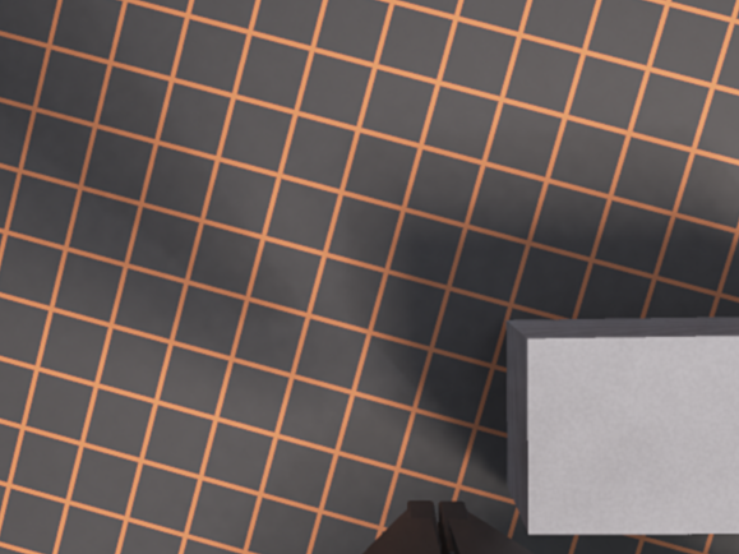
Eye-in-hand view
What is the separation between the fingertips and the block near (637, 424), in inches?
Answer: 1.6
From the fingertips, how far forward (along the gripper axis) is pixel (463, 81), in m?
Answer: 0.023
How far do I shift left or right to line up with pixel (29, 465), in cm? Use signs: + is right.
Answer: -8.9
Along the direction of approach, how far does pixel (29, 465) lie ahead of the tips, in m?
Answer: 0.024
